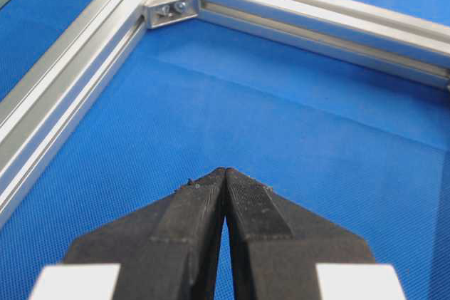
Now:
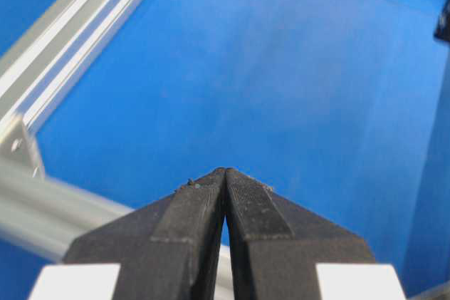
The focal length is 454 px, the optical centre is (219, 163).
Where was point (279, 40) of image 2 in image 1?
hidden
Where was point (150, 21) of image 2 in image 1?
[77, 167]
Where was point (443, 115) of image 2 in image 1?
out of view
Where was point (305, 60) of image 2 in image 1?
hidden
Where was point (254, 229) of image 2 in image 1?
on the gripper
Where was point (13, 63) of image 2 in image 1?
out of view
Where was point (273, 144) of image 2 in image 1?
out of view
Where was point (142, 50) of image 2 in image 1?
[64, 212]
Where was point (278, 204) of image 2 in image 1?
on the gripper
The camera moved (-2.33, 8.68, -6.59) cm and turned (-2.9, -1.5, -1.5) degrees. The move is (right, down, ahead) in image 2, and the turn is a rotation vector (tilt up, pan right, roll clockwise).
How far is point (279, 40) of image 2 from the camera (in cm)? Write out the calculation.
In image 1: hidden, so can't triangulate
Depth by eye ~ 31.3 cm
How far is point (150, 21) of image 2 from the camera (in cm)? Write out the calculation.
In image 1: (77, 167)
Lens distortion: small
With the camera's turn undone = (77, 167) rotated by (2.9, 1.5, 1.5) degrees = (90, 141)
Parallax in y = 141 - 21 = 120 px
Pixels from centre = 141 - 163 = -22 px
Depth = (focal length * move down - pixels from centre * move ahead) / parallax = (454 * 8.68 - (-22) * (-6.59)) / 120 = (3940.72 - 144.98) / 120 = 3795.74 / 120 = 31.6 cm
